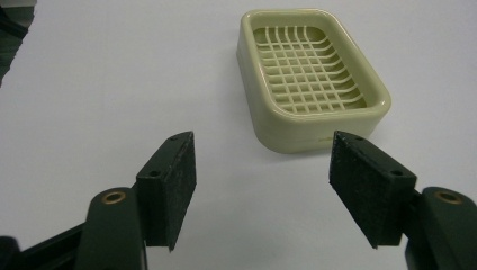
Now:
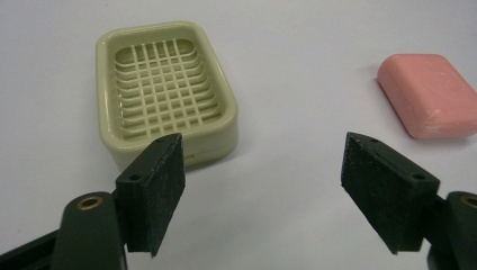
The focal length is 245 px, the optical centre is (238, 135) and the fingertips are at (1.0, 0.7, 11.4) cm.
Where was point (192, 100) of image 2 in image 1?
[331, 86]
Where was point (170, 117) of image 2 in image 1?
[313, 98]
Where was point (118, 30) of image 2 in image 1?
[259, 10]
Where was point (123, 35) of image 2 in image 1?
[261, 15]
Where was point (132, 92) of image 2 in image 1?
[271, 70]
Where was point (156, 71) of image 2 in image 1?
[291, 54]
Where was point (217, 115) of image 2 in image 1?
[357, 102]
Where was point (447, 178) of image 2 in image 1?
out of view
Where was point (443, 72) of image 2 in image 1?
out of view
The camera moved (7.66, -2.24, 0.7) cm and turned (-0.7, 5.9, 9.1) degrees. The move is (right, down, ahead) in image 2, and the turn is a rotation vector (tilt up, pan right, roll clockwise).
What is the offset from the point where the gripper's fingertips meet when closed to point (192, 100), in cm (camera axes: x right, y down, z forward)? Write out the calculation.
Same point in image 1: (331, 86)
Lens distortion: small
Without the rotation = (331, 86) rotated by (0.7, -5.9, -9.1) degrees = (295, 73)
Parallax in x = 295 - 192 = 103 px
Pixels from centre = 295 - 238 = 57 px
Depth = (focal length · move right - pixels from centre · move ahead) / parallax = (245 · 7.66 - 57 · 0.7) / 103 = (1876.7 - 39.9) / 103 = 1836.8 / 103 = 17.8 cm
Right of the camera = (x - centre x) · depth / focal length = (192 - 238) · 17.8 / 245 = -3.3 cm
Down from the camera = (y - centre y) · depth / focal length = (100 - 135) · 17.8 / 245 = -2.5 cm
Offset = (right, down, depth) - fingertips = (-3.3, -2.5, 17.8) - (1.0, 0.7, 11.4) = (-4.3, -3.2, 6.4) cm
Would closing now pinch that exact spot? no
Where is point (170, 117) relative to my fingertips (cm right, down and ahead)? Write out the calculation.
Same point in image 1: (313, 98)
Lens distortion: small
Without the rotation = (313, 98) rotated by (0.7, -5.9, -9.1) degrees = (280, 87)
Parallax in x = 280 - 170 = 110 px
Pixels from centre = 280 - 238 = 42 px
Depth = (focal length · move right - pixels from centre · move ahead) / parallax = (245 · 7.66 - 42 · 0.7) / 110 = (1876.7 - 29.4) / 110 = 1847.3 / 110 = 16.8 cm
Right of the camera = (x - centre x) · depth / focal length = (170 - 238) · 16.8 / 245 = -4.7 cm
Down from the camera = (y - centre y) · depth / focal length = (117 - 135) · 16.8 / 245 = -1.2 cm
Offset = (right, down, depth) - fingertips = (-4.7, -1.2, 16.8) - (1.0, 0.7, 11.4) = (-5.7, -1.9, 5.4) cm
Would closing now pinch that exact spot? no
